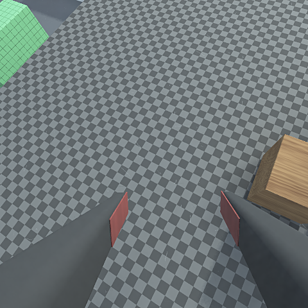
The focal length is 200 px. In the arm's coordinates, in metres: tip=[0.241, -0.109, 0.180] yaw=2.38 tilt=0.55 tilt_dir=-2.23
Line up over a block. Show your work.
Block: pixel (302, 182)
Going straight down, the gripper lands at: (179, 213)
Error right in the picture ≈ 0.091 m
Error up in the picture ≈ 0.018 m
Picture right, in the arm's axes = (cos(yaw), sin(yaw)) = (cos(2.38), sin(2.38)) = (-0.724, 0.690)
Picture up, in the arm's axes = (-sin(yaw), cos(yaw)) = (-0.690, -0.724)
Move = error right × picture right + error up × picture up = 0.091 × (-0.724, 0.690) + 0.018 × (-0.690, -0.724) = (-0.078, 0.050) m
Target = tip + move = (0.241, -0.109) + (-0.078, 0.050) = (0.163, -0.059) m
Length of the move = √((-0.078)² + 0.050²) = 0.093 m
Lined up to begin with (within 0.02 m)? 0.093 ≥ 0.02, so no
